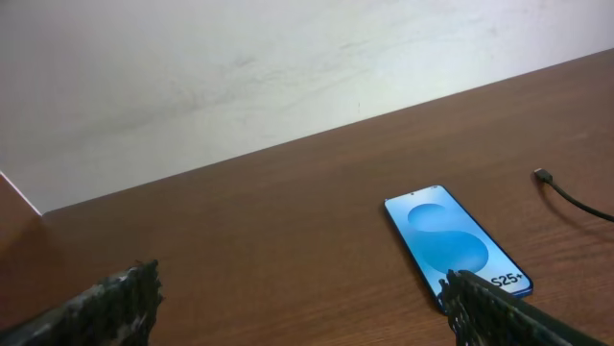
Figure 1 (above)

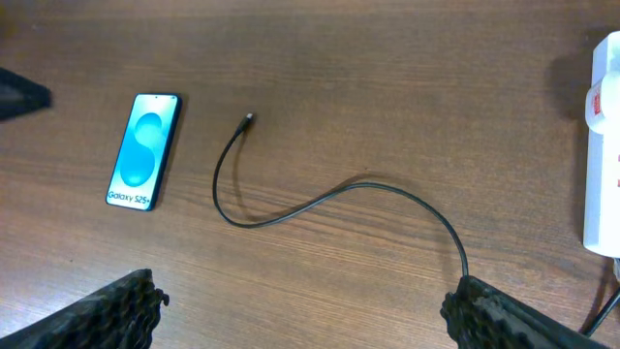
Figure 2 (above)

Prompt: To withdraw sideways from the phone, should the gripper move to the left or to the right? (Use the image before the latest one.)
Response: left

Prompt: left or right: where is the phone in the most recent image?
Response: left

